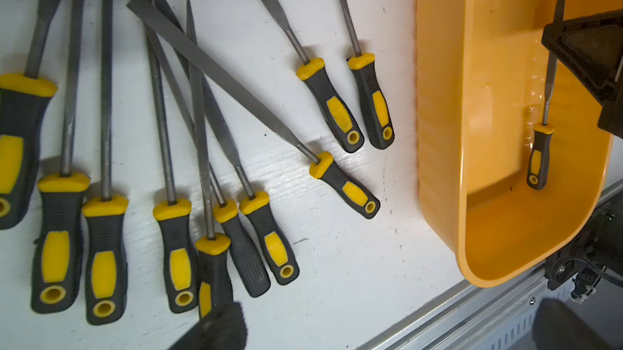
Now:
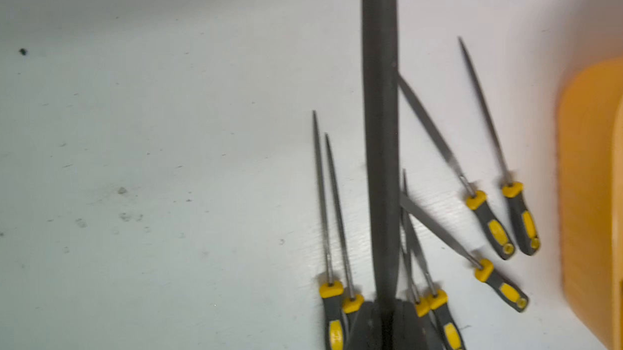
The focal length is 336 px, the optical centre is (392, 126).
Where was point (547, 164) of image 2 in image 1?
[407, 41]
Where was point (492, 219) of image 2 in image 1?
[333, 97]
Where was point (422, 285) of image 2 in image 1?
[233, 186]
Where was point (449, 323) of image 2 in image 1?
[272, 232]
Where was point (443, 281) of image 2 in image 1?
[266, 181]
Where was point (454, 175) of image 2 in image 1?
[279, 30]
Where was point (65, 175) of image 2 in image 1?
out of view
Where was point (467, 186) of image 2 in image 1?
[298, 50]
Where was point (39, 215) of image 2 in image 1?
out of view
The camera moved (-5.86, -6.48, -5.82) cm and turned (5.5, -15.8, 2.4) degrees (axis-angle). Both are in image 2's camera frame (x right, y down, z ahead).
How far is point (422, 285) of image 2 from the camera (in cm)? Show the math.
Match in image 1: (233, 186)
Lens distortion: small, but non-square pixels can throw off triangulation
Estimated depth ~ 26.8 cm
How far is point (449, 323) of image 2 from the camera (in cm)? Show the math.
Match in image 1: (272, 232)
Lens distortion: small, but non-square pixels can throw off triangulation
Estimated depth ~ 26.6 cm
